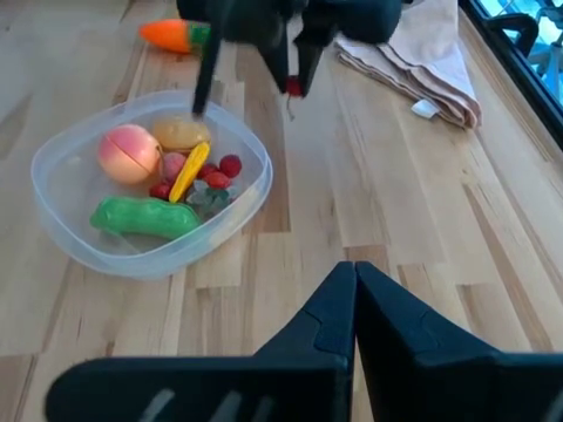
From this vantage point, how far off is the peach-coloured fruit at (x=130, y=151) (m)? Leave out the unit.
0.330
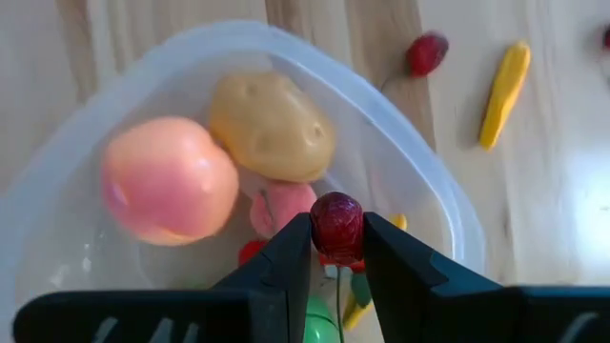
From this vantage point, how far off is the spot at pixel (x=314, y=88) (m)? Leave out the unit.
0.166
